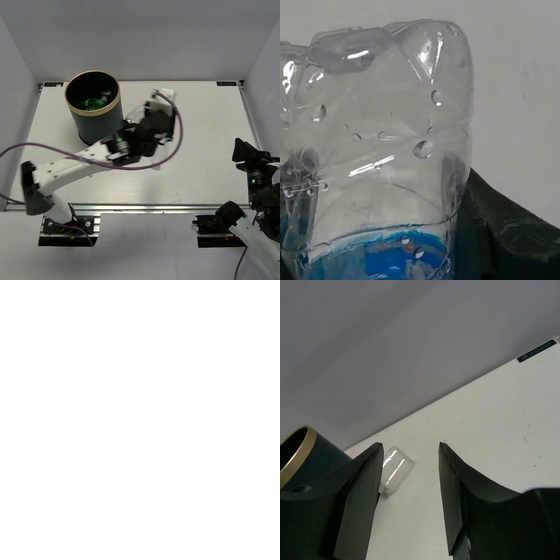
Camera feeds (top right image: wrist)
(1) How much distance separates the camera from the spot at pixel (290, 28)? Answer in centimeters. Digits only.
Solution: 57.2
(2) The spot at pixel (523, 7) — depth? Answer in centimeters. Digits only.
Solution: 63.9
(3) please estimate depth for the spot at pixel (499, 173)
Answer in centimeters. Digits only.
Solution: 52.3
